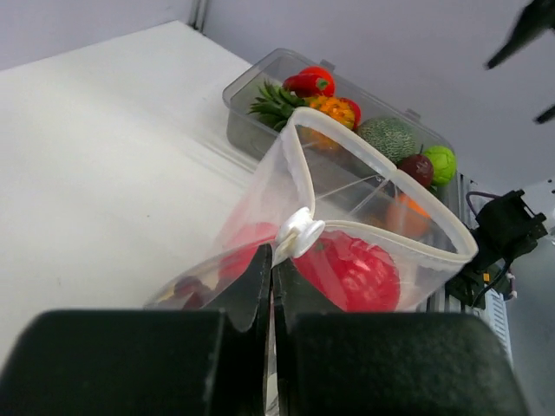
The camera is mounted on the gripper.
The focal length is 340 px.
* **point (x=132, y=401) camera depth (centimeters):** 2.9
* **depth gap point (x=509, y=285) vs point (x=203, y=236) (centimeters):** 16.5
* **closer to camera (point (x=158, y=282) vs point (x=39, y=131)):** point (x=158, y=282)
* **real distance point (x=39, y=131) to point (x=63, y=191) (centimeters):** 11.3
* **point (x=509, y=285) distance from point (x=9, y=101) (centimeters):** 85.6
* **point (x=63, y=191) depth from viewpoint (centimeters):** 40.8
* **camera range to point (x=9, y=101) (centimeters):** 46.4
